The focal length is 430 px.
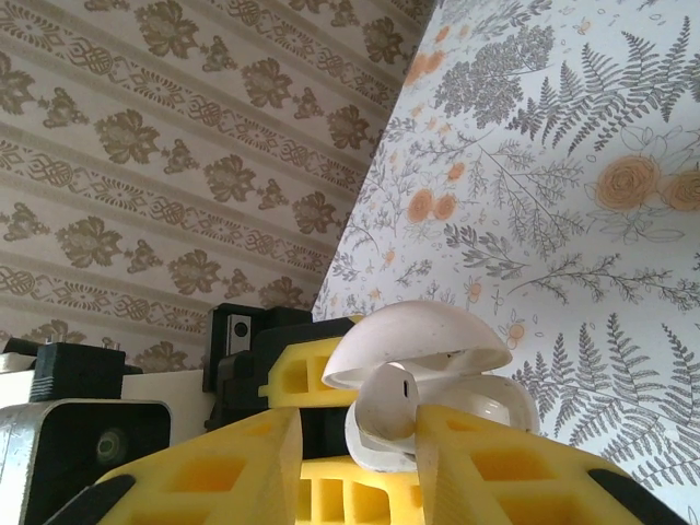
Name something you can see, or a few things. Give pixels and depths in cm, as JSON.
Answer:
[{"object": "small white rounded earbud", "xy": [383, 421], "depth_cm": 9.2}]

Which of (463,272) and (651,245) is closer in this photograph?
(651,245)

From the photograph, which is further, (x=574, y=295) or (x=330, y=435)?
(x=574, y=295)

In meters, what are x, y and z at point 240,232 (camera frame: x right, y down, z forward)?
(-0.165, -0.043, 0.622)

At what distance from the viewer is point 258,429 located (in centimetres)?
8.0

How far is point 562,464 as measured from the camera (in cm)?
6.4

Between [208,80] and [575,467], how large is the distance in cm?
60.4

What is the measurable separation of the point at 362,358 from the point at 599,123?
315 mm

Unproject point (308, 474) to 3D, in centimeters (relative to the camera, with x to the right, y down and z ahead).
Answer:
(-1.3, 6.1, 12.2)

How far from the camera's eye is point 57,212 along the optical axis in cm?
51.5

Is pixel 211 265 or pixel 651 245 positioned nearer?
pixel 651 245

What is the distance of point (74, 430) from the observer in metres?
0.105

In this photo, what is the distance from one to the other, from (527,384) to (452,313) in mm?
245

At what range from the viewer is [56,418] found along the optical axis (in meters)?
0.101

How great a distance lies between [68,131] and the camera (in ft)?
1.646

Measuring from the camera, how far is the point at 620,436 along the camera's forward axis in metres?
0.249

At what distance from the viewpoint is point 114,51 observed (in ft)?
1.652

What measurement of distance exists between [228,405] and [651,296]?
253 millimetres
